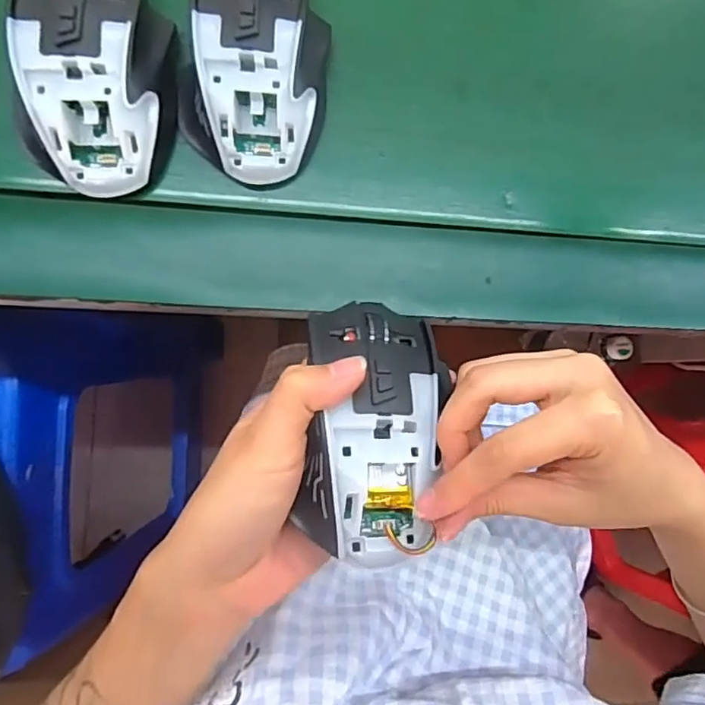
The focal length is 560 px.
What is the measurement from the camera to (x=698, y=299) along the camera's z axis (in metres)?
0.316

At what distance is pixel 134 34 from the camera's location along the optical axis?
0.907ft

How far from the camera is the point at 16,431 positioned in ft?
1.661

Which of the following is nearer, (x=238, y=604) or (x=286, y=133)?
(x=238, y=604)

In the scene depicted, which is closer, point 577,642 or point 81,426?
point 577,642

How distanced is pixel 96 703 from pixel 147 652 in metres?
0.048

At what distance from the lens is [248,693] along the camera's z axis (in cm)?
26.4

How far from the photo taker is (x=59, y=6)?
0.889 feet

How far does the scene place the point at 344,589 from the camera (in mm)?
342

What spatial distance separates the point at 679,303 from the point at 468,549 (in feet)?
0.744

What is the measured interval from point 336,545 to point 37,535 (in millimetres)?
396

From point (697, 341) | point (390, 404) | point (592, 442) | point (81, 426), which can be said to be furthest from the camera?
point (81, 426)

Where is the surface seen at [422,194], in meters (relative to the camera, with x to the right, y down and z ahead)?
(0.044, -0.094, 0.320)

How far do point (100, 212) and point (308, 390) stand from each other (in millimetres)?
161

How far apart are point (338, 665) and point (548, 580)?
0.231 metres

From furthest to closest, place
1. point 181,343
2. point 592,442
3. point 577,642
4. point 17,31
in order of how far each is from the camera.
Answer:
point 181,343 → point 577,642 → point 17,31 → point 592,442

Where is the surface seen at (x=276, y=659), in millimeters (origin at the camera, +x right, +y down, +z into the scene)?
(-32, 142, 277)

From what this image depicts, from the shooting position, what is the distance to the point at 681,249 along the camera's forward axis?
31.2 cm

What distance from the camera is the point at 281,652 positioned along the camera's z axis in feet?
0.925

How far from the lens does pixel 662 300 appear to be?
31.5 cm

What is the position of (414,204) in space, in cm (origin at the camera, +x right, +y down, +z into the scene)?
(3.9, -8.7, 31.8)

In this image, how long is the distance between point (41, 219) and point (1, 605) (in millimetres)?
325

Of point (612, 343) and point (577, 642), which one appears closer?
point (577, 642)
